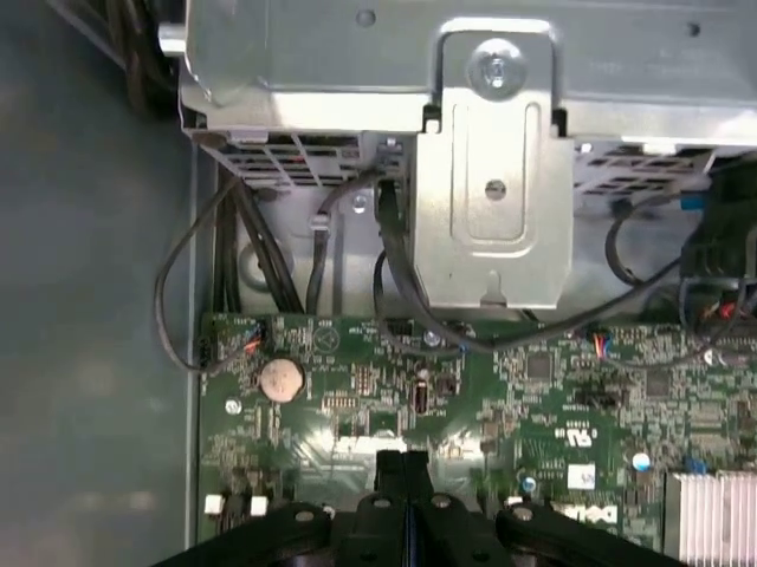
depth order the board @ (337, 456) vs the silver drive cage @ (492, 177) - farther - the board
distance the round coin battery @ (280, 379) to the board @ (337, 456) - 2 in
